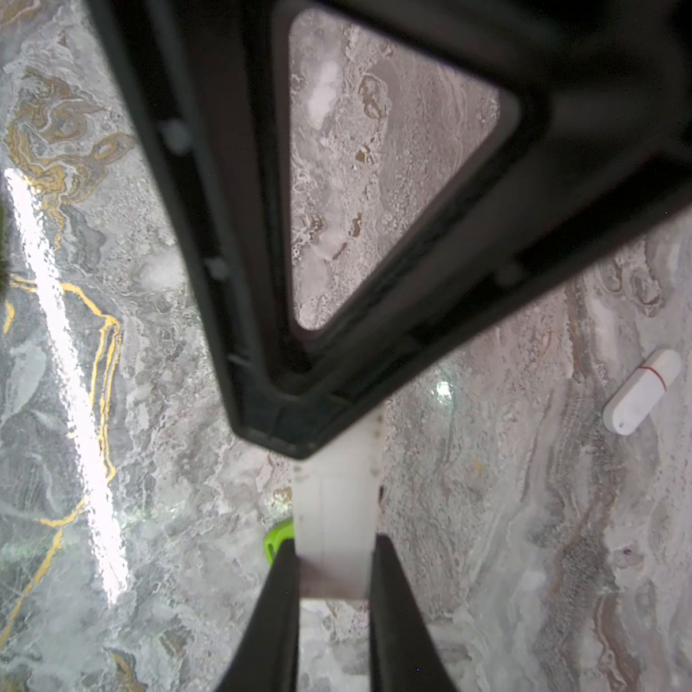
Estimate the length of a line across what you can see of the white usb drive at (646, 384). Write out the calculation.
Real size ≈ 6.0 cm
Edge pixels: (610, 429), (675, 351)
Size in the image = √((675 − 610)² + (429 − 351)²) = 102 px
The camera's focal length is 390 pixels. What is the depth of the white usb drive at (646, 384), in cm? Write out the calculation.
Distance = focal length × real size ÷ size in the image = 390 × 6.0 ÷ 102 = 22.9 cm
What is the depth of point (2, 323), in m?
0.162
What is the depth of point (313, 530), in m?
0.084
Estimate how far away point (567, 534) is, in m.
0.214
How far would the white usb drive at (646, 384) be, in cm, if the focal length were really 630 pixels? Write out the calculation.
Distance = focal length × real size ÷ size in the image = 630 × 6.0 ÷ 102 = 37.1 cm
